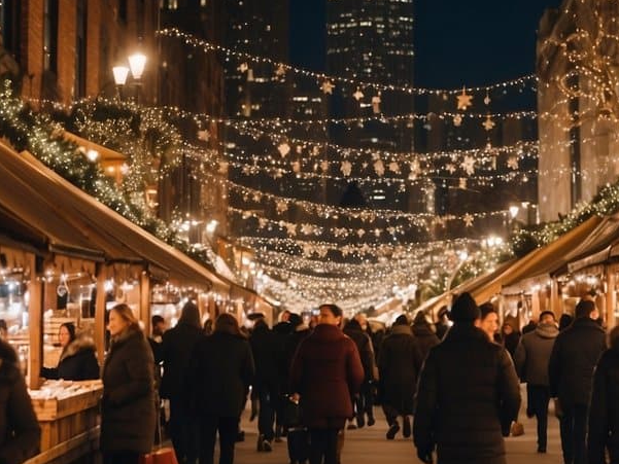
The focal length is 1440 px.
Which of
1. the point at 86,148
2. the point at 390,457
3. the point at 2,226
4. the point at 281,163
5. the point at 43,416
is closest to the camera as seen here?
the point at 2,226

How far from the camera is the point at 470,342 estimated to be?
9.77 m

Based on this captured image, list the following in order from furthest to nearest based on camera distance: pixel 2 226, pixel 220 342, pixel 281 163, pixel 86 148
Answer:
pixel 281 163 → pixel 86 148 → pixel 220 342 → pixel 2 226

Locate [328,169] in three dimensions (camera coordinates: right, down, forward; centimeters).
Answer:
(81, -271, 6208)

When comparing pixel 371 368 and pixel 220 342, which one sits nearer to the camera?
pixel 220 342

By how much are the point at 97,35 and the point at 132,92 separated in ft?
25.5

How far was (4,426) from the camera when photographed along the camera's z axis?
23.1ft

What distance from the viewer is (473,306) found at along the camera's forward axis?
9808 mm

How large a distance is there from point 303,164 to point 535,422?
97.6 ft

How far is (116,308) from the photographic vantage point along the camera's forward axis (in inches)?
484

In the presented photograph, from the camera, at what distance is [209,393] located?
1447cm

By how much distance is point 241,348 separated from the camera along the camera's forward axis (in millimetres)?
14581

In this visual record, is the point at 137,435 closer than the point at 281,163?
Yes

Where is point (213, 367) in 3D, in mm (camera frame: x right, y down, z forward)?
(-957, 1361, 14435)

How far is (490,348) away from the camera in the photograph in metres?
9.73

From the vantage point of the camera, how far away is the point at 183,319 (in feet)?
53.8

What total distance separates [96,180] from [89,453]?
12.5 m

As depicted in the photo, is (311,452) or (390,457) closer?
(311,452)

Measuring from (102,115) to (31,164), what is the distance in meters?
16.2

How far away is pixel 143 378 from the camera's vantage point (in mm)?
11700

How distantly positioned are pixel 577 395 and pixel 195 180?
6364 centimetres

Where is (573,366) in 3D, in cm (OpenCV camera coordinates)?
(290, 148, 1569)

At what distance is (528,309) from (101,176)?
21.0 meters
